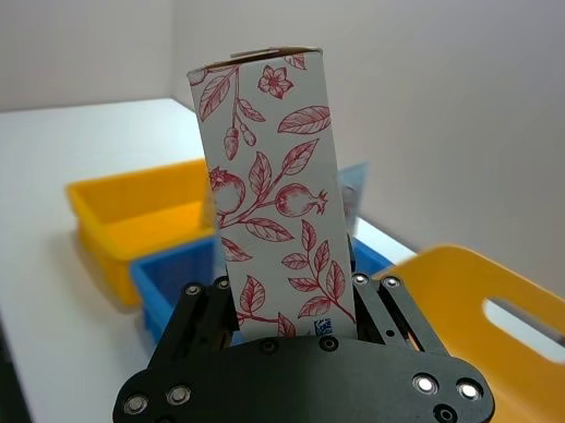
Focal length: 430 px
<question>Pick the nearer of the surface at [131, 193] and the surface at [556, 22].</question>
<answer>surface at [556, 22]</answer>
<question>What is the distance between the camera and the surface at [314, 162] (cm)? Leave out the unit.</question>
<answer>13.1</answer>
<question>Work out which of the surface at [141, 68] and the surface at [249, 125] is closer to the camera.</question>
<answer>surface at [249, 125]</answer>
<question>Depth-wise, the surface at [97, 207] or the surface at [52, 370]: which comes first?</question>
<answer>surface at [52, 370]</answer>
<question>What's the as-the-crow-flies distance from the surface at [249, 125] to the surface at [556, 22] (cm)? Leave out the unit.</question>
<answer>44.6</answer>
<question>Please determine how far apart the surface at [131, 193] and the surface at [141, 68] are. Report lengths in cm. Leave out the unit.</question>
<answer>55.1</answer>
